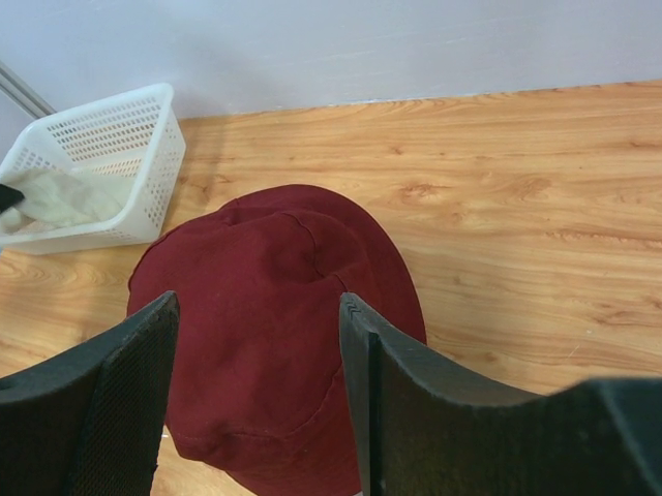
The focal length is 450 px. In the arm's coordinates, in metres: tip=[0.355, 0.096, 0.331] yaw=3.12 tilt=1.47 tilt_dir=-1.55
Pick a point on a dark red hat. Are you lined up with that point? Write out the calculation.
Dark red hat: at (259, 264)
Spot straight below the gripper: (409, 455)
Offset right in the image ≈ -0.029 m
Offset up in the image ≈ 0.056 m
Image right, in the arm's axes = (cos(yaw), sin(yaw)) = (cos(3.12), sin(3.12)) = (-1.000, 0.022)
Image up, in the arm's axes = (-sin(yaw), cos(yaw)) = (-0.022, -1.000)
Move = offset right * image right + offset up * image up = -0.029 * (-1.000, 0.022) + 0.056 * (-0.022, -1.000) = (0.028, -0.057) m
New position = tip + move = (0.355, 0.096) + (0.028, -0.057) = (0.383, 0.039) m
Length of the move = sqrt(0.028^2 + (-0.057)^2) = 0.064 m
Lined up (within 0.02 m)? 0.064 >= 0.02, so no
